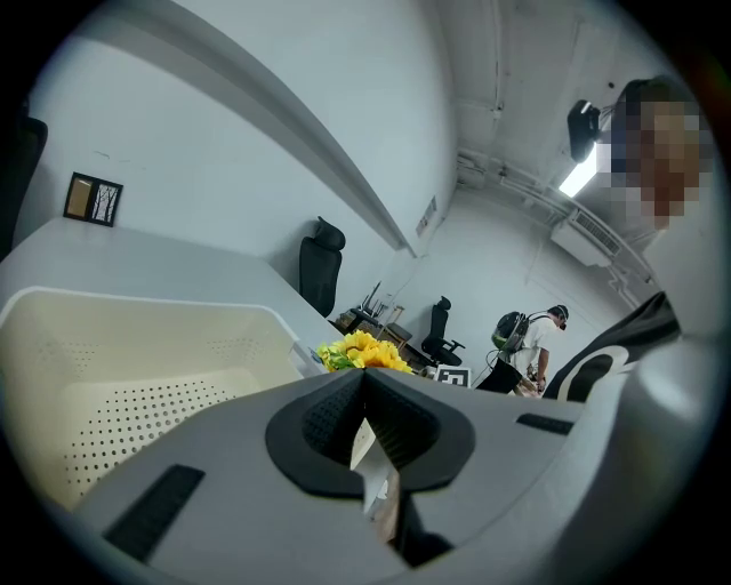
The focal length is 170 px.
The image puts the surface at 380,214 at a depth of 1.5 m.
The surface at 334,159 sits 0.8 m from the camera.
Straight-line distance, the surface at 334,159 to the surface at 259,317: 1.0 m.
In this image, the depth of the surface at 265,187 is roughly 0.7 m.
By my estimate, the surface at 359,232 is 1.4 m from the camera.
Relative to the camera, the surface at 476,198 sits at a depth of 2.3 m.
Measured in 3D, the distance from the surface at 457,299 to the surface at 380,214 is 1.8 m.
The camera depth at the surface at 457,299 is 2.4 m.
